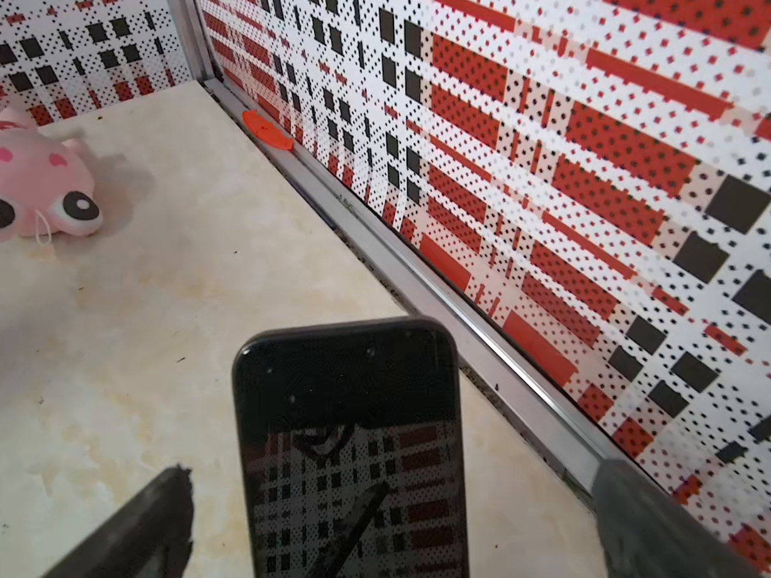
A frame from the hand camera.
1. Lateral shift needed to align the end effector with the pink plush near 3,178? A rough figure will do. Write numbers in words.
thirteen inches left
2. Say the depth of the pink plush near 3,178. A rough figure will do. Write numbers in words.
fourteen inches
